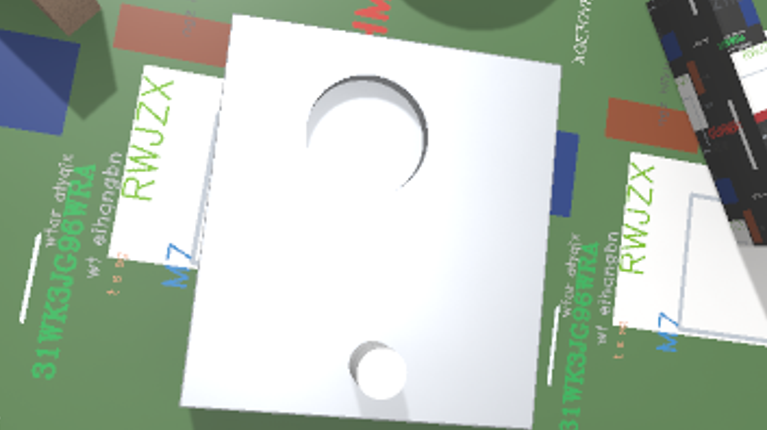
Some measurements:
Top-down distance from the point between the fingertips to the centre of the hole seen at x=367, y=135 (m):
0.068
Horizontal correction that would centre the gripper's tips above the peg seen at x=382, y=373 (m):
0.015
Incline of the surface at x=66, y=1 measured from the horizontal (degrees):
90
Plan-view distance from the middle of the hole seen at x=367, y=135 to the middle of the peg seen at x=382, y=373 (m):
0.067
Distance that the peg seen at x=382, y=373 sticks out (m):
0.020
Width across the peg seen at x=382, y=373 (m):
0.013
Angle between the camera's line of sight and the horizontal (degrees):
81
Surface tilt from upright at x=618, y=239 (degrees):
90
